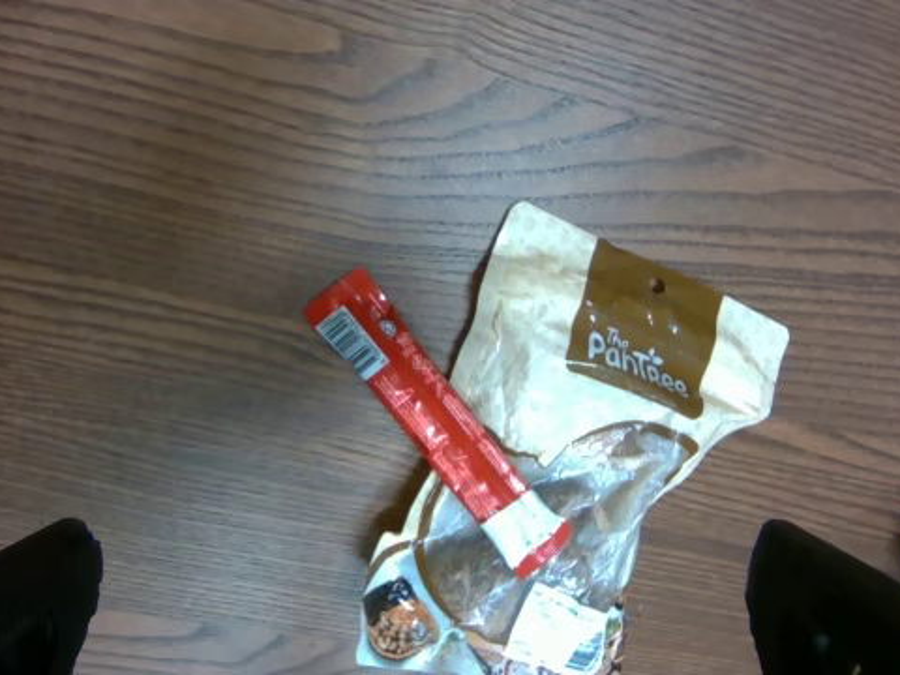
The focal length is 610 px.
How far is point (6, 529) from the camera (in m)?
0.283
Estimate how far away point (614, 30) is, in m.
0.261
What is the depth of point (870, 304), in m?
0.303
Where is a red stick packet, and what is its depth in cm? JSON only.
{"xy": [351, 315], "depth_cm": 27.1}
